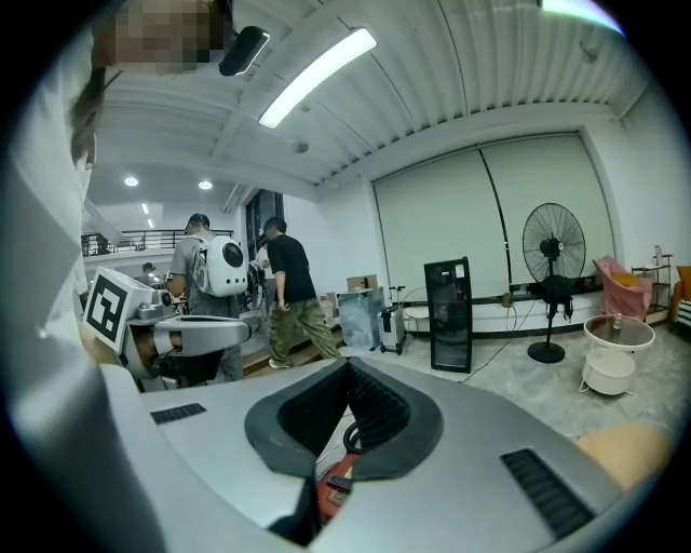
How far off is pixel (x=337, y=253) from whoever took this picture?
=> Its depth is about 3.10m.
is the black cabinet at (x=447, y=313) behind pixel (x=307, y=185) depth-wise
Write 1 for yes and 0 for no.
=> 0
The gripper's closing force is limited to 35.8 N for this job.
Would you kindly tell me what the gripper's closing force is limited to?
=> The gripper's closing force is limited to 35.8 N.
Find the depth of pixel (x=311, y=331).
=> Depth: 1.79m.
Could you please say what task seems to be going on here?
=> A gripper seems to be positioned over a red object, perhaps to pick it up.
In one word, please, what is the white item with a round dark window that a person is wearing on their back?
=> Backpack
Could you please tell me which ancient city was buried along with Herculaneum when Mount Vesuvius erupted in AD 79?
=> Pompeii
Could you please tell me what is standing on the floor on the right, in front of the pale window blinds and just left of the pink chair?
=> A black pedestal fan
